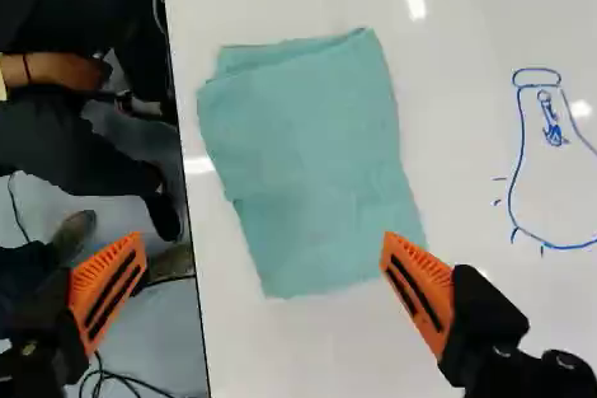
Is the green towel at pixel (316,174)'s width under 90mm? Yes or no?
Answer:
No.
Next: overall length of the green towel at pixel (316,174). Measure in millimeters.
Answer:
242mm.
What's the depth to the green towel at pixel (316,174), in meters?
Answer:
0.285m.
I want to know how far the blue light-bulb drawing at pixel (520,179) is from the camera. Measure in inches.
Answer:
10.8in.
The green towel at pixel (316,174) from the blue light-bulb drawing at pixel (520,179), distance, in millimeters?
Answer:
183mm.
